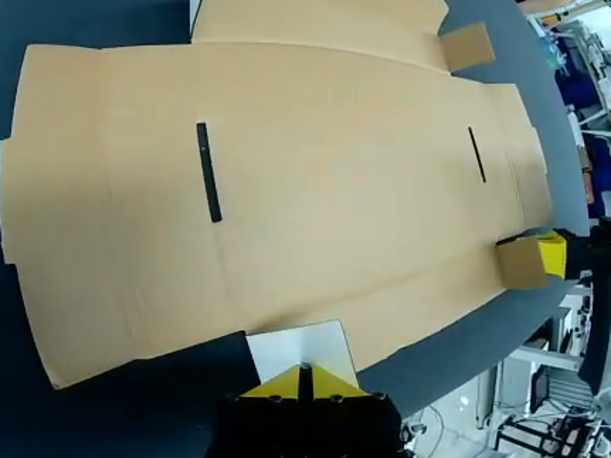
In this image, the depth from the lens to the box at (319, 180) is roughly 13.9 cm.
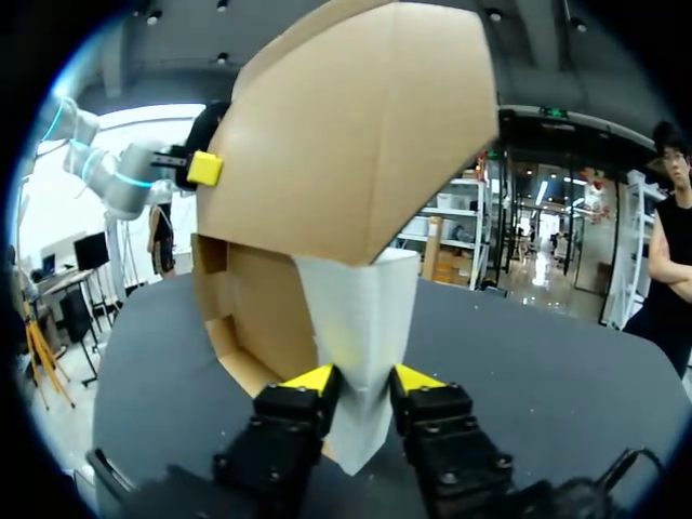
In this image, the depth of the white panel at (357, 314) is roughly 8.2 cm.
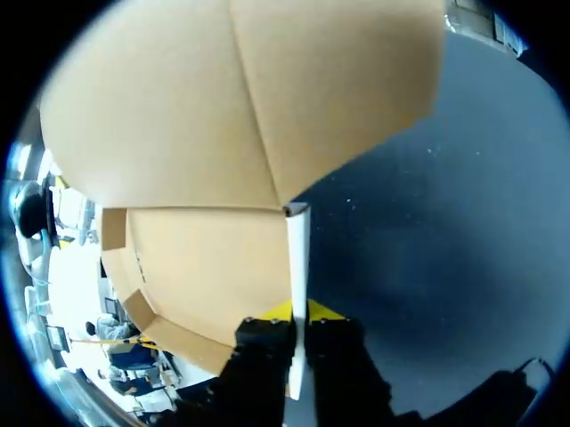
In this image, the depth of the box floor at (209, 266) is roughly 12.7 cm.
